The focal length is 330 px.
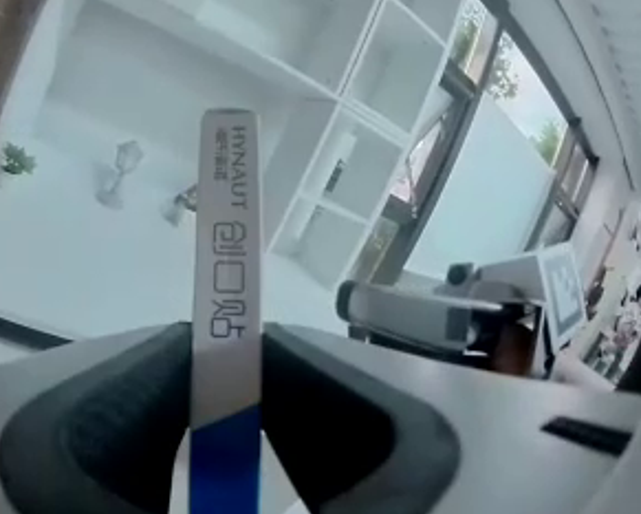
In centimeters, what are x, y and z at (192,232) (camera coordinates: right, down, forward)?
(-36.1, -6.0, 91.2)

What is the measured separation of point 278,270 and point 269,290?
0.530 feet

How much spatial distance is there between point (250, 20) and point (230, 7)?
0.072 m

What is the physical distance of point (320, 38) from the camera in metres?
0.878

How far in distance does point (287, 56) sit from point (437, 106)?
127.1 centimetres

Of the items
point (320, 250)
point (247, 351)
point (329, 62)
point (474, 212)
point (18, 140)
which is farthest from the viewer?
point (474, 212)

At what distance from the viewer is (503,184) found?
246.0 centimetres

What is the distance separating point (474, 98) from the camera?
188.5 cm

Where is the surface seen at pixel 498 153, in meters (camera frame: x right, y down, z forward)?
(1.287, -0.657, 2.279)

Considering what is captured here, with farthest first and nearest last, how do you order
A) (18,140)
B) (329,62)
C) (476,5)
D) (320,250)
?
(476,5) > (320,250) > (329,62) > (18,140)

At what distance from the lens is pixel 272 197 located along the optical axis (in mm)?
922

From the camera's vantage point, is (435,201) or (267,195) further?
(435,201)

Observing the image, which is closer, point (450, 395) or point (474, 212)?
point (450, 395)

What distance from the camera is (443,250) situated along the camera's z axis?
2348mm

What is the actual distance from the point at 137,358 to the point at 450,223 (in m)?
2.372

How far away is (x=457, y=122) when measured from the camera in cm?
190.7

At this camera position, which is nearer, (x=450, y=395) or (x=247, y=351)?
(x=450, y=395)

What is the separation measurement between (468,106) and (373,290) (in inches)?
82.45

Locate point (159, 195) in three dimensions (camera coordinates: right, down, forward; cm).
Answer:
(-46.1, -16.6, 87.7)

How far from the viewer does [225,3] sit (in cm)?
73.0

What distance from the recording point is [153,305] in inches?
20.68

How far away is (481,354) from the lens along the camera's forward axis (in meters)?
0.227

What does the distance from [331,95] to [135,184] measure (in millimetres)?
601
